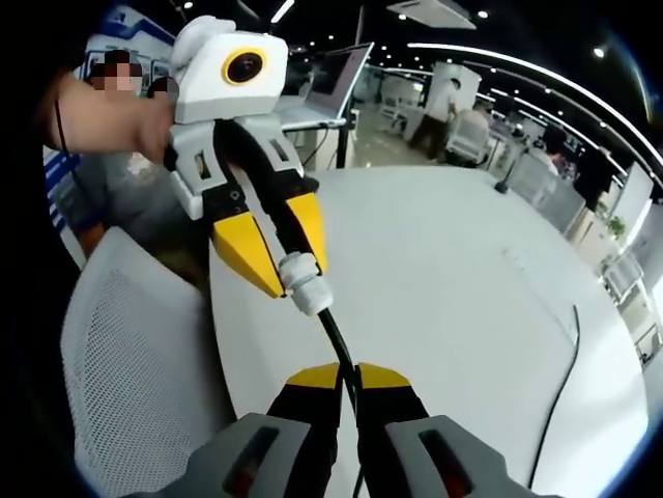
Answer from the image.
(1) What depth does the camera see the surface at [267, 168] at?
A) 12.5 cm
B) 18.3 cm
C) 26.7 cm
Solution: A
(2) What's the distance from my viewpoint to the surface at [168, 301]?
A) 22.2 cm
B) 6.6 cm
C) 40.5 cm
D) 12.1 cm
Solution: A
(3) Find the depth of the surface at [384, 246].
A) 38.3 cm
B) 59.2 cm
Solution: A
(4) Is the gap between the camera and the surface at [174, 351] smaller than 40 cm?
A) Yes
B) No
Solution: A
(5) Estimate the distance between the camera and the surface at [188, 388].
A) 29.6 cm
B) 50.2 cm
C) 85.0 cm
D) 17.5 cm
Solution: D
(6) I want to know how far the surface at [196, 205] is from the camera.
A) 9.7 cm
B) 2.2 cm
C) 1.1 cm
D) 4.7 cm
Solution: A
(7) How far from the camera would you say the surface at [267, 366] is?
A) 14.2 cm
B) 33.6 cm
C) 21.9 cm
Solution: C
